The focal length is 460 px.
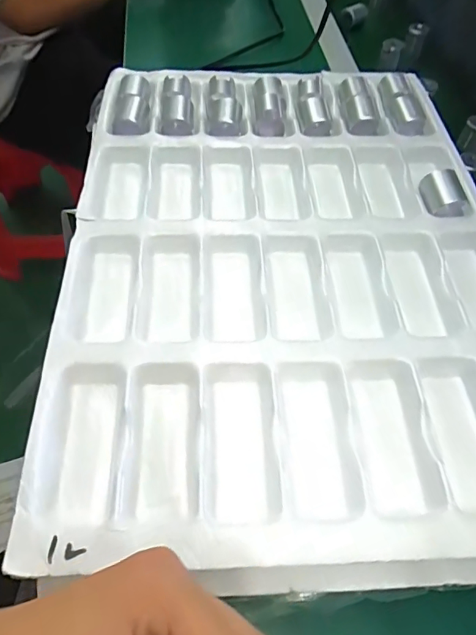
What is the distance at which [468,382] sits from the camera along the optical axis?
304 mm

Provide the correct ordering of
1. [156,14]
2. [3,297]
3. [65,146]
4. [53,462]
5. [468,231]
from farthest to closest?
[3,297]
[65,146]
[156,14]
[468,231]
[53,462]

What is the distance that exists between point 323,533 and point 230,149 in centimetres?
31.7

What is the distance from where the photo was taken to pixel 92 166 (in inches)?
15.36

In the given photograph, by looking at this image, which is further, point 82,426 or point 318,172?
point 318,172

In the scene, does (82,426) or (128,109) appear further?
(128,109)

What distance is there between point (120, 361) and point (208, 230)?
0.125 m

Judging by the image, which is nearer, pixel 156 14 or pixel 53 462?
pixel 53 462

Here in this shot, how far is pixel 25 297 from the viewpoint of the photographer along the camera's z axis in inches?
46.73

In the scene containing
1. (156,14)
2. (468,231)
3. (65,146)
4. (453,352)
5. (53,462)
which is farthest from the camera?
(65,146)

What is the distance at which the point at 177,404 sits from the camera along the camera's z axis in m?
0.295

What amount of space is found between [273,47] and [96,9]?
29.0cm

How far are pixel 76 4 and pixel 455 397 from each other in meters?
0.771

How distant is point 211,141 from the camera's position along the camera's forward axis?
415 mm

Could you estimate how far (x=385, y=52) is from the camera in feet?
2.179

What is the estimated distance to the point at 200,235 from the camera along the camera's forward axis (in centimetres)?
35.1

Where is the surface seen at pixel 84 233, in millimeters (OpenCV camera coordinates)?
(-115, -63, 345)

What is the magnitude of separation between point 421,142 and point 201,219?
8.61 inches

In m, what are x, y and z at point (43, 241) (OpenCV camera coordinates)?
(-0.517, -0.203, 1.228)

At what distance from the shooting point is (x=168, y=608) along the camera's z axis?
0.168 m

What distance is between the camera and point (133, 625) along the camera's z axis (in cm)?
16.5

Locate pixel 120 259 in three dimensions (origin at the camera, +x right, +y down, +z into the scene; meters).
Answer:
(-0.091, -0.045, 0.356)

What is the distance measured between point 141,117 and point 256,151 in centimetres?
11.0
